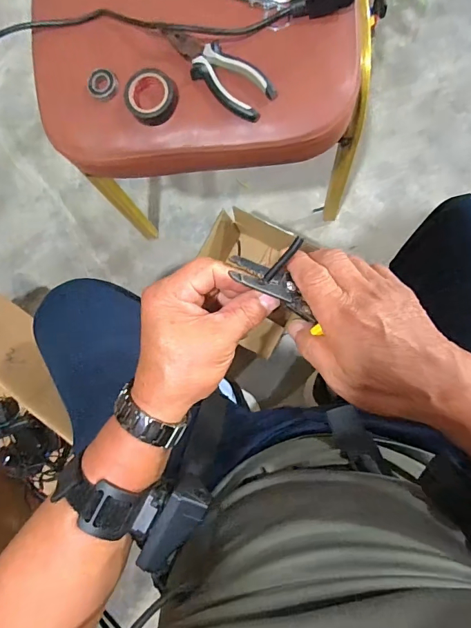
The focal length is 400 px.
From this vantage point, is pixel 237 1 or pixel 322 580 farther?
pixel 237 1

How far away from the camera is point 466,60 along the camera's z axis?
840 millimetres

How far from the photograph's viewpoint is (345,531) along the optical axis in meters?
0.274

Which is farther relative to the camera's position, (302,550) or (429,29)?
(429,29)

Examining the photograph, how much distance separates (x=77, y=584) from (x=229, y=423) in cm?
22.9

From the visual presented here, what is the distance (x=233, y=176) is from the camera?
887 millimetres

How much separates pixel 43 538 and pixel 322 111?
0.474m

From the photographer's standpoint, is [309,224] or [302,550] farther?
[309,224]

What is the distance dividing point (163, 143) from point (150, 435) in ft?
1.092

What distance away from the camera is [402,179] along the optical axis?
848mm

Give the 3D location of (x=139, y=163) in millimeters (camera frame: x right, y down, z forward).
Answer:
(-112, -175, 463)

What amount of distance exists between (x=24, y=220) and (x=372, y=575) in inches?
40.07

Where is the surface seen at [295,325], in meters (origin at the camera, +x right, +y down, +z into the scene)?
(0.048, 0.009, 0.316)

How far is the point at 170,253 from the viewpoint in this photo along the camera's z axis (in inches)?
36.11

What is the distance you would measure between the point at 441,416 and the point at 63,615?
11.09 inches

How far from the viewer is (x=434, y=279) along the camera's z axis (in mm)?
475

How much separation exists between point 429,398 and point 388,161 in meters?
0.736

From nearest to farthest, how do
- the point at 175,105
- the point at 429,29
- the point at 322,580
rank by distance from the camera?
the point at 322,580
the point at 175,105
the point at 429,29

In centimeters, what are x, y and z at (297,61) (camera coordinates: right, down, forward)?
(6.8, -28.0, 44.0)

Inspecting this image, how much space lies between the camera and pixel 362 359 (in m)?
0.262

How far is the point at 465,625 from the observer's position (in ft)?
0.612

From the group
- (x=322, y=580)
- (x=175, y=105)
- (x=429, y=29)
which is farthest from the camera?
(x=429, y=29)

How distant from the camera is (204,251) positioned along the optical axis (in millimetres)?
748
